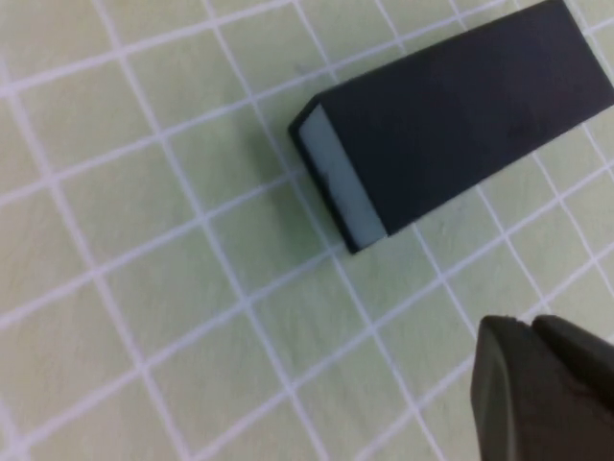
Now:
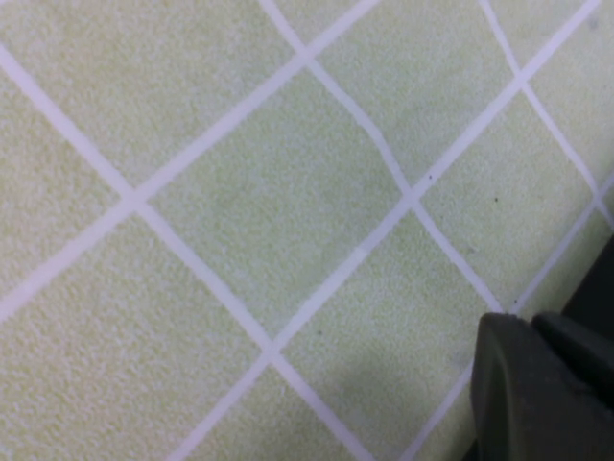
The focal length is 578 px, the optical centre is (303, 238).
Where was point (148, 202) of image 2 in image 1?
out of view
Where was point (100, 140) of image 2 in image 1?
out of view
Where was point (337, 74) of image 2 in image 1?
out of view
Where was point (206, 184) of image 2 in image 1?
out of view
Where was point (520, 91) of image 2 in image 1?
out of view
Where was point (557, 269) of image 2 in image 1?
[364, 61]
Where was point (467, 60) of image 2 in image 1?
out of view
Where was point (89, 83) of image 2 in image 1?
out of view
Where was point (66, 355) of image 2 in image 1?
out of view
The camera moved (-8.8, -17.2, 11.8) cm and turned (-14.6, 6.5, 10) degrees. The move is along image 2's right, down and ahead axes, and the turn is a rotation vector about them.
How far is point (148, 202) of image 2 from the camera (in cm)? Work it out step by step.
In image 1: out of view, so can't triangulate
Depth ≈ 10.4 cm
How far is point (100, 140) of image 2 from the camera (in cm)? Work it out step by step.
In image 1: out of view, so can't triangulate
Depth ≈ 10.1 cm
